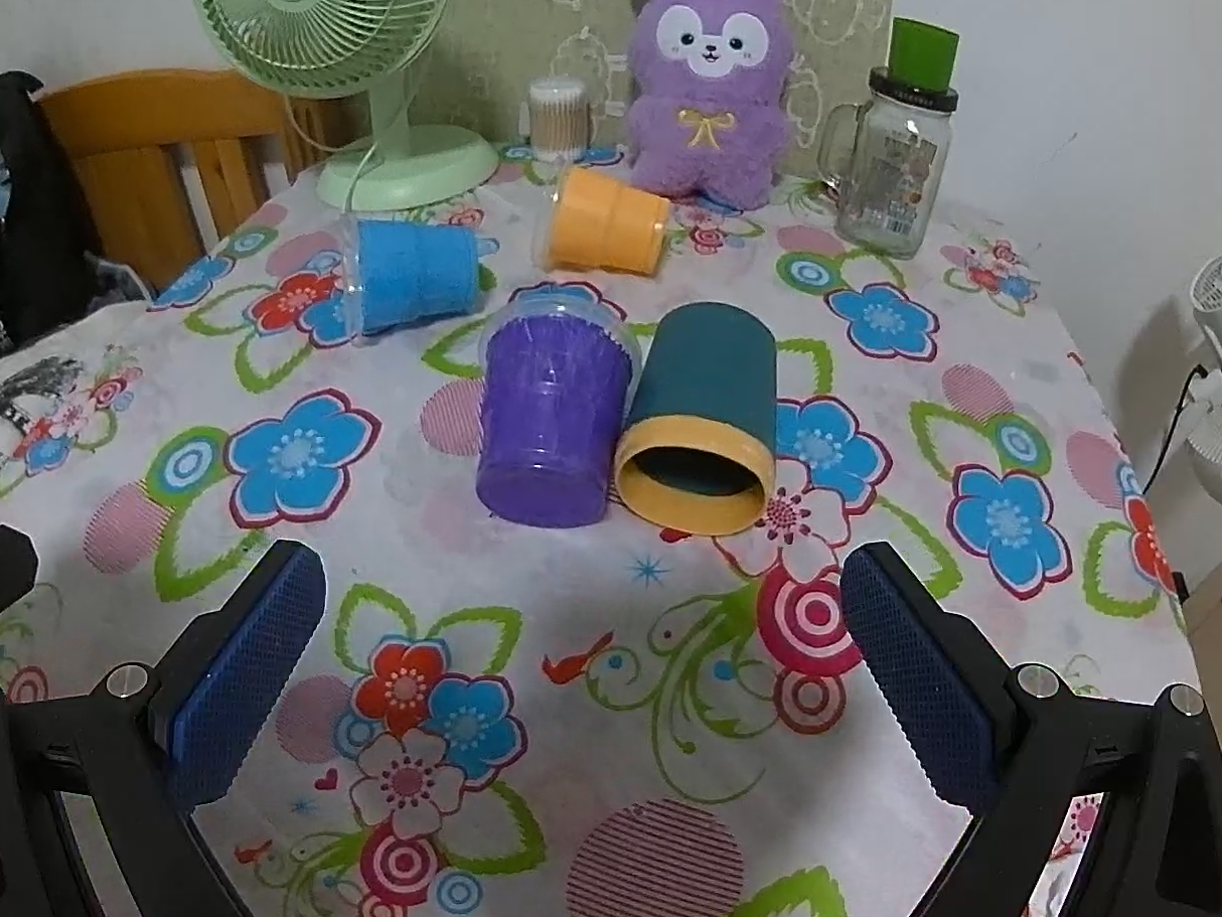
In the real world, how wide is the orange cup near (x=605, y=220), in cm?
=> approximately 7.4cm
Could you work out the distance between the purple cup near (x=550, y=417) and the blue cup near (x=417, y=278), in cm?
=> approximately 14.7cm
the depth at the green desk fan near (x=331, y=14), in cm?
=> approximately 35.9cm
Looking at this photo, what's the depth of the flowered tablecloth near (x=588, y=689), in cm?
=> approximately 21.0cm
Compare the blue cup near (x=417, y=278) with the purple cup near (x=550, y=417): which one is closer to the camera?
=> the purple cup
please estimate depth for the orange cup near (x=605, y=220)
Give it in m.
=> approximately 0.385m
